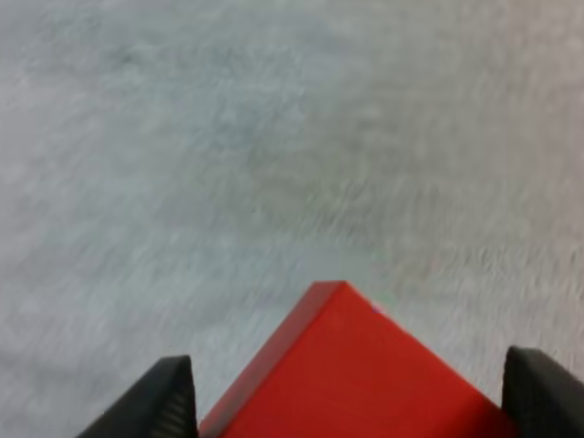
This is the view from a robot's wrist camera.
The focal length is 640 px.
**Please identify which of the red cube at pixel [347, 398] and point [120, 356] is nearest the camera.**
red cube at pixel [347, 398]

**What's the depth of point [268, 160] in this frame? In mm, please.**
247

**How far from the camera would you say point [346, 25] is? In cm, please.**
24.7

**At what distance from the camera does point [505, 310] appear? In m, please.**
0.253

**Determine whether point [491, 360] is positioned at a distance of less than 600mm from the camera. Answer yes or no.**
Yes.

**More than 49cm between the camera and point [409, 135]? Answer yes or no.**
No.

